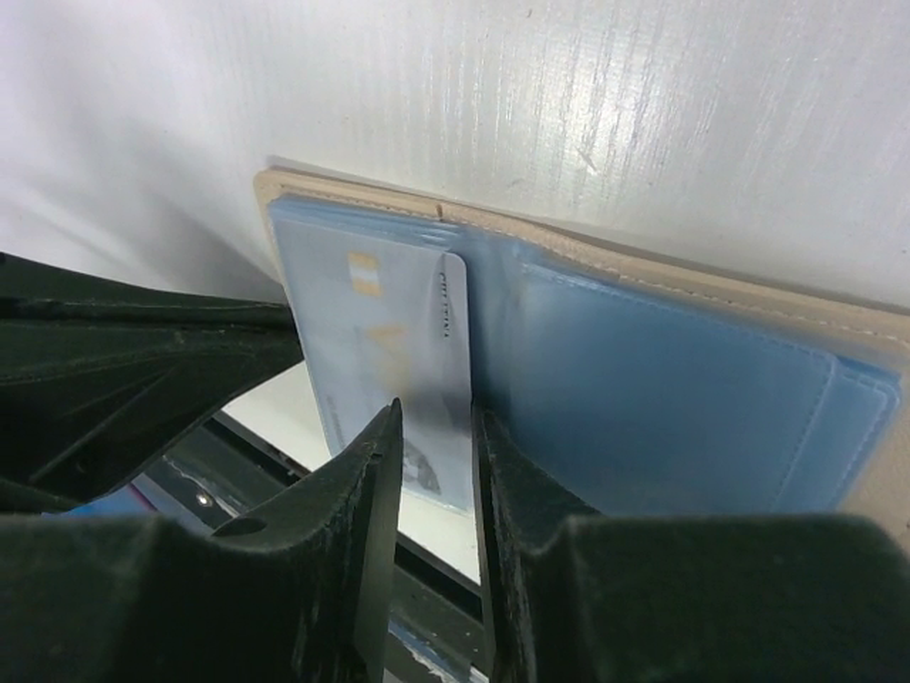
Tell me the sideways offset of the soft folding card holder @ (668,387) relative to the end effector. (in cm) Maybe 4.7 cm to the right.
